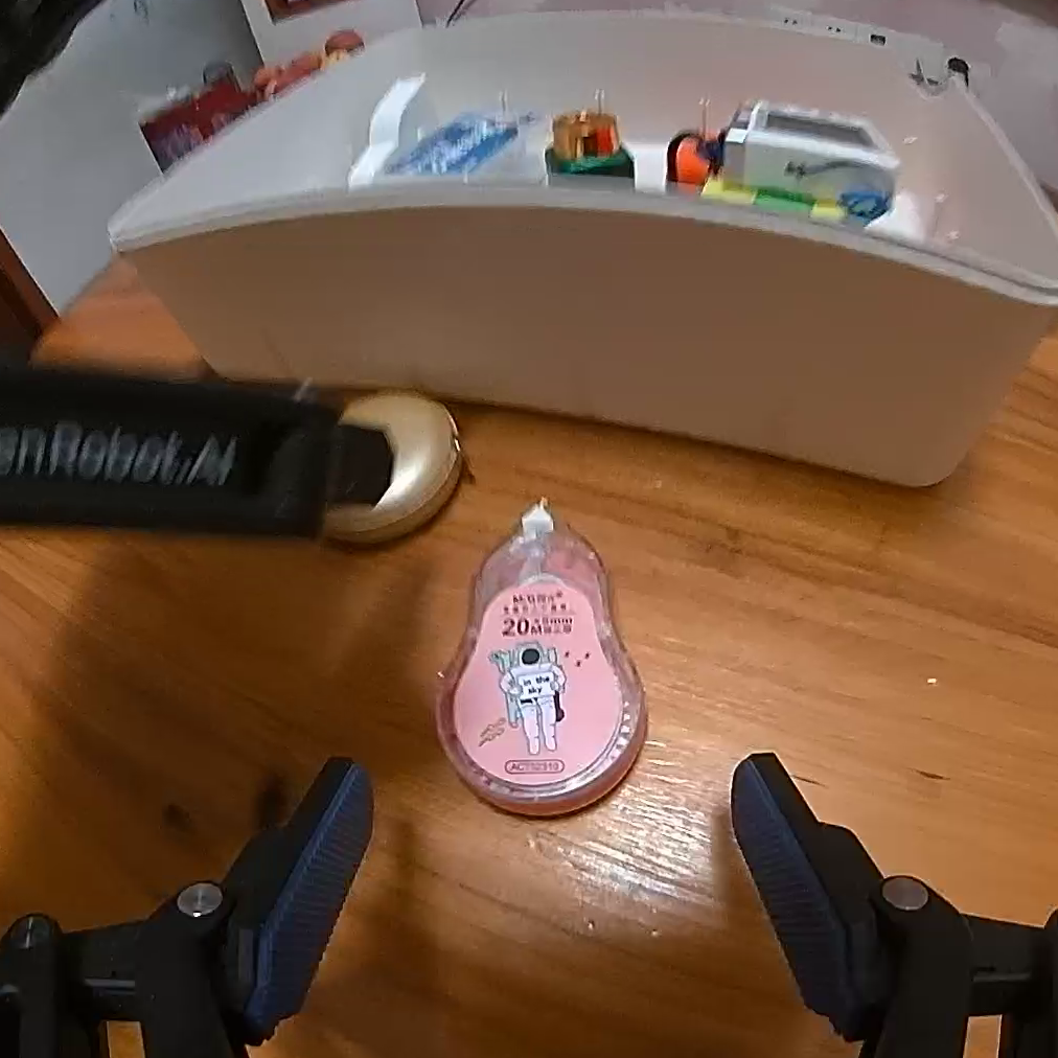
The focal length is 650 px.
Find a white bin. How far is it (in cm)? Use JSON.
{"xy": [635, 304], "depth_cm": 14.4}
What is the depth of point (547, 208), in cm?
12.4
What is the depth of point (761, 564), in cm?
16.7
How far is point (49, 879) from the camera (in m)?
0.144
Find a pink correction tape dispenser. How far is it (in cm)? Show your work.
Location: (542, 696)
Edge pixels: (440, 692), (618, 636)
Size in the image = sqrt((618 - 440)**2 + (692 - 636)**2) = 187 px
Actual size ~ 4.3 cm
Depth = focal length * actual size / size in the image = 650 * 4.3 / 187 = 14.9 cm
